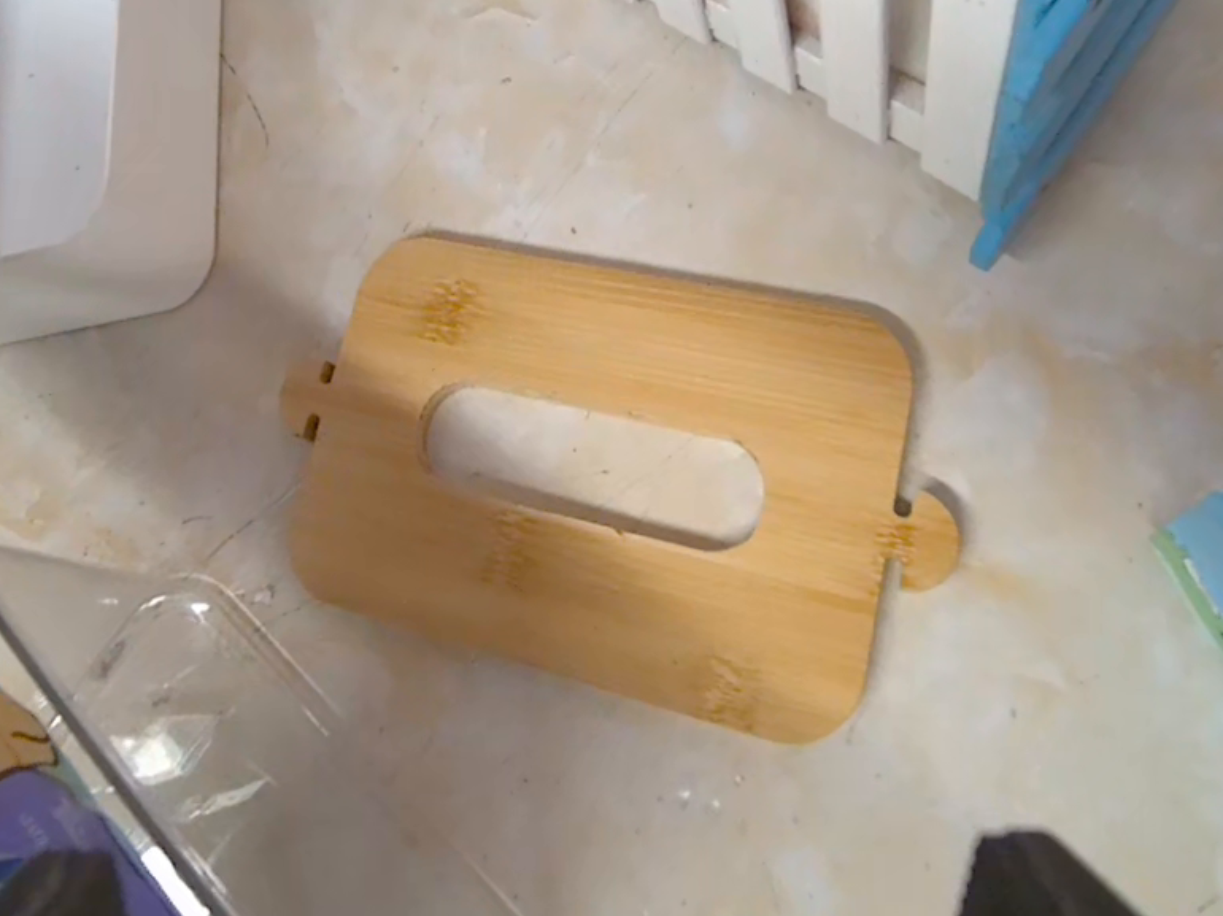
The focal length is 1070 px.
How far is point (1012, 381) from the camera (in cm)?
28.9
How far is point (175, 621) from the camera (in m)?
0.34
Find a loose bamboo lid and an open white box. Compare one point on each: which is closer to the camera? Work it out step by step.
Loose bamboo lid: at (613, 486), depth: about 31.3 cm
Open white box: at (16, 72), depth: about 42.6 cm
Comparison: 31.3 < 42.6
Closer: loose bamboo lid
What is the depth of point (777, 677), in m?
0.28
